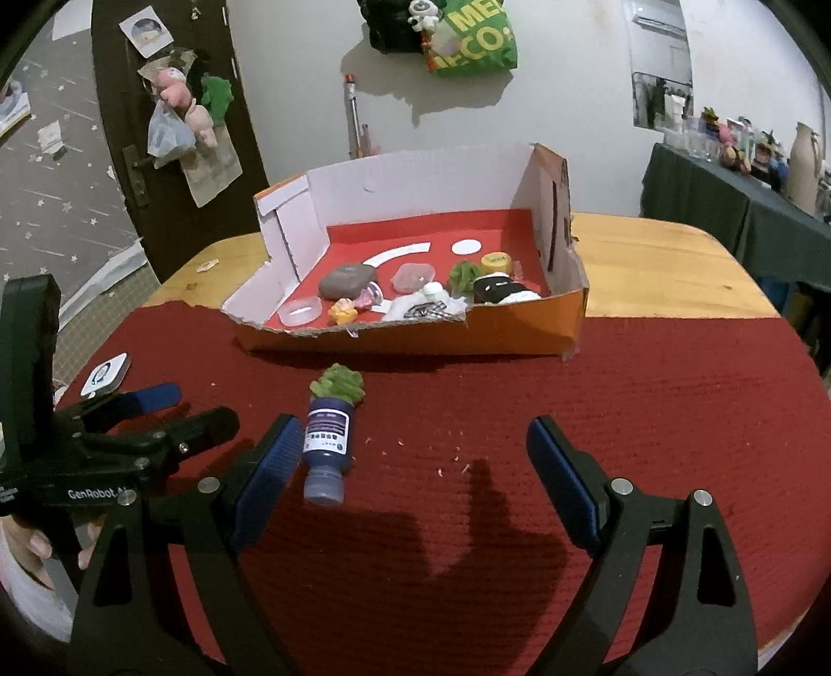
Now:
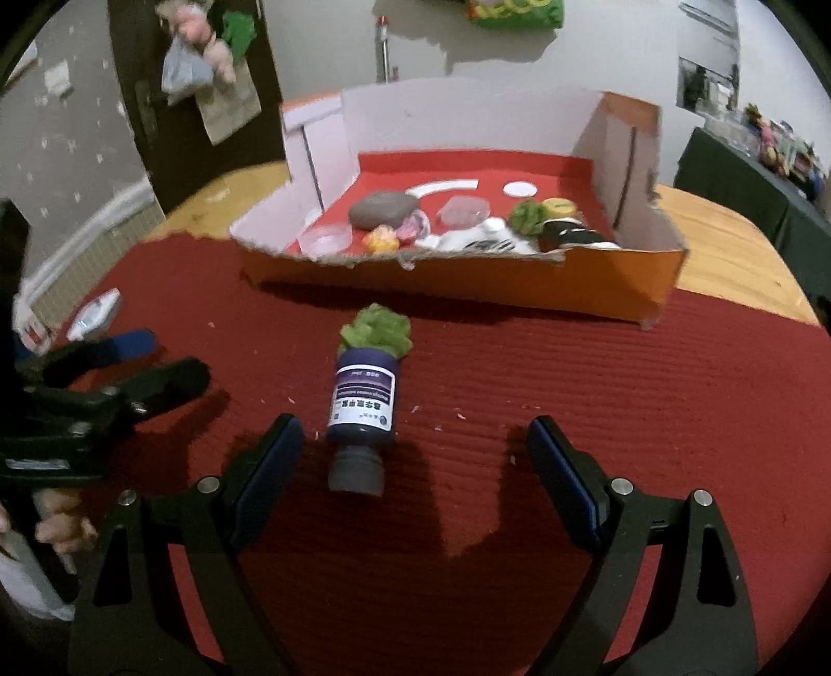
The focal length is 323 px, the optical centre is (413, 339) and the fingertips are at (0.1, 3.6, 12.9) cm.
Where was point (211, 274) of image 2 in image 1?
[208, 341]
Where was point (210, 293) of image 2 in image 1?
[209, 357]
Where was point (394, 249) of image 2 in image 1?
[352, 318]
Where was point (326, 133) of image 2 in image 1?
[297, 213]
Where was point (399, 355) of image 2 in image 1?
[354, 402]
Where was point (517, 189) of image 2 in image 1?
[463, 247]
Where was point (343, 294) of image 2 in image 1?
[314, 357]
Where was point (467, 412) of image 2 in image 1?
[406, 440]
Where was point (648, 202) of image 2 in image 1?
[567, 246]
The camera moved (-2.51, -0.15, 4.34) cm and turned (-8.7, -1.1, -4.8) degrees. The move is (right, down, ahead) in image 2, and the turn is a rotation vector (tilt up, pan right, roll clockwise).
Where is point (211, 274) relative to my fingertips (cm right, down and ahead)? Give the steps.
Same point in image 1: (208, 341)
Lens distortion: too large to triangulate
Depth ≈ 22.7 cm
Right of the camera ≈ -16.8 cm
Down from the camera ≈ -5.3 cm
From the fingertips = (right, down, depth) − fingertips = (-16.8, -5.3, 22.7) − (0.1, 3.6, 12.9) = (-16.9, -8.9, 9.8) cm
Would closing now pinch that exact spot? no
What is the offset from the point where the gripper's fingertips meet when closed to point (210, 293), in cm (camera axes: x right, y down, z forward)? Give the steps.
Same point in image 1: (209, 357)
Lens distortion: too large to triangulate
Depth ≈ 20.8 cm
Right of the camera ≈ -15.3 cm
Down from the camera ≈ -3.4 cm
From the fingertips = (right, down, depth) − fingertips = (-15.3, -3.4, 20.8) − (0.1, 3.6, 12.9) = (-15.4, -7.0, 7.9) cm
Would closing now pinch that exact spot? no
